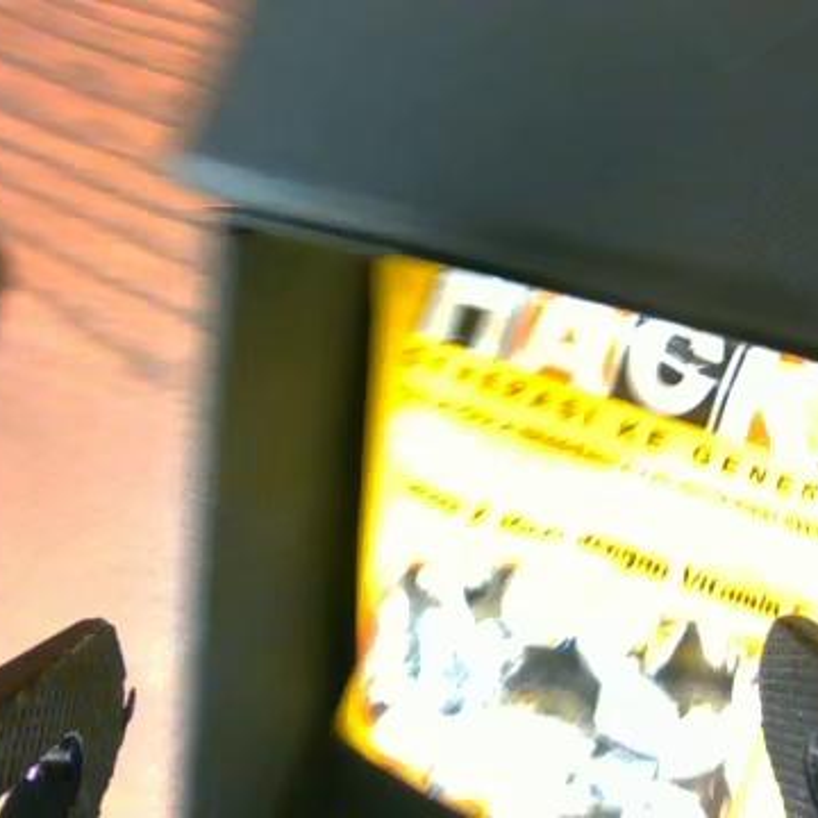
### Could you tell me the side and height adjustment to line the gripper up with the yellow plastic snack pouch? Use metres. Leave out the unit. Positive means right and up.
(+0.040, +0.003)

